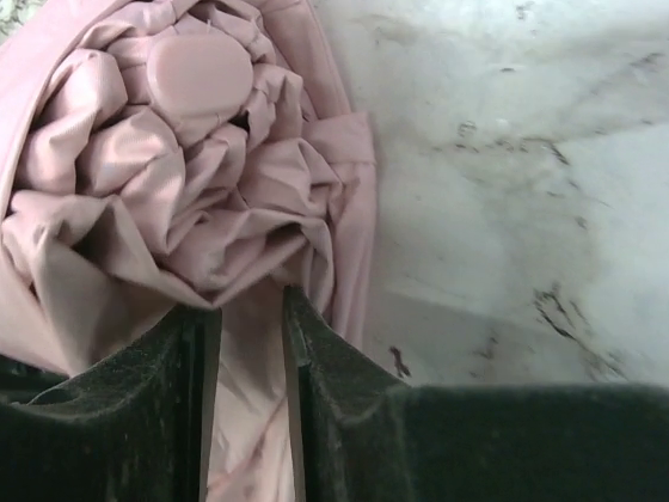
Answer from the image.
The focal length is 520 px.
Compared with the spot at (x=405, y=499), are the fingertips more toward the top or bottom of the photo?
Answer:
top
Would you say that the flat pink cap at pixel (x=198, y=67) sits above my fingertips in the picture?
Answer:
yes
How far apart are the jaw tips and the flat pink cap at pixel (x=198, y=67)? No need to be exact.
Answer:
about 7 cm
